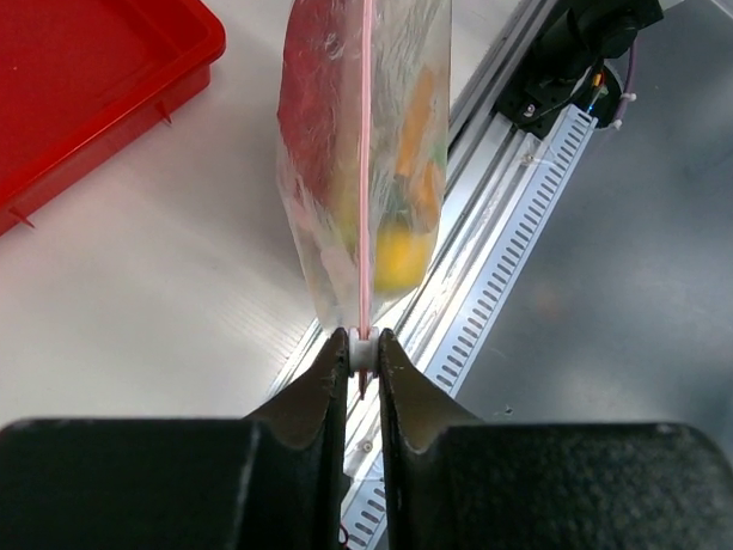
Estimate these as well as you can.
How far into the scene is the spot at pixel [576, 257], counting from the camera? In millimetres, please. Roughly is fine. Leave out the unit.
515

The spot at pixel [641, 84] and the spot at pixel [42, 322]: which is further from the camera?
spot at pixel [641, 84]

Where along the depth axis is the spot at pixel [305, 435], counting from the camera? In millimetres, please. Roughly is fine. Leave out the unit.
66

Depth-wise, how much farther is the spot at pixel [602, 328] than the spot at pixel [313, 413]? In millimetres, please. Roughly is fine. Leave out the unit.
428

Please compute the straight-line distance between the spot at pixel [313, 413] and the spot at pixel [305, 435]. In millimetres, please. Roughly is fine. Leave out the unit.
15

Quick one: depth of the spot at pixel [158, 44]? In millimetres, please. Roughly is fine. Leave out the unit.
437

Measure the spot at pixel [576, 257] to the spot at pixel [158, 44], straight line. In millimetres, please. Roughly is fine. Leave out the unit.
478

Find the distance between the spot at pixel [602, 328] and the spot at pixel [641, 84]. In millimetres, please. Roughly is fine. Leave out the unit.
317

